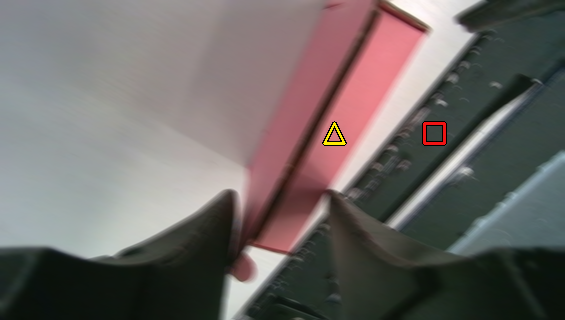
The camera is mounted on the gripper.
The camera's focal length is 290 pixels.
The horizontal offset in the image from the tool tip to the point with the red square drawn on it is 12 centimetres right.
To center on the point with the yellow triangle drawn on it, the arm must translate right.
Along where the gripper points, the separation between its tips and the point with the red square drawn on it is 7 centimetres.
